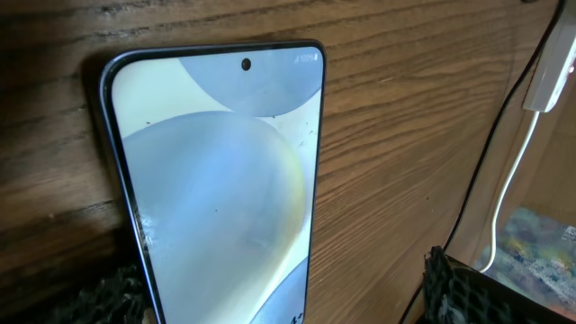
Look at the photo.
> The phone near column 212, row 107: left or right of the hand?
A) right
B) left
B
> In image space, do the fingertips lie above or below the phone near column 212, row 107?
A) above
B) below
B
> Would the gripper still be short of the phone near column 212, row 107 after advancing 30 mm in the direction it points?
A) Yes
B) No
B
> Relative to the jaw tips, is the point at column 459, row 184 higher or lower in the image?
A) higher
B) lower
A
